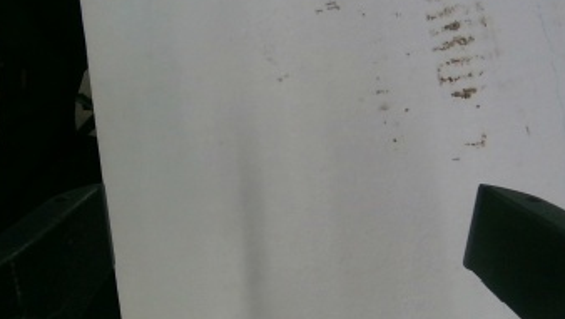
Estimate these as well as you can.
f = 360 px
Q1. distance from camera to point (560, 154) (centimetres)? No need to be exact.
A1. about 25 cm

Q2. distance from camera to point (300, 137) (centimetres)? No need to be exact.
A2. about 23 cm

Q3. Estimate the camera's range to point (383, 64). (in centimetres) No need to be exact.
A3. about 24 cm

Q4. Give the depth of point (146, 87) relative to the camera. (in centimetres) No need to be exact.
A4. about 23 cm

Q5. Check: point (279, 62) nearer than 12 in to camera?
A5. yes

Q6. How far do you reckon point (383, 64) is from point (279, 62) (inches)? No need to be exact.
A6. about 3 in

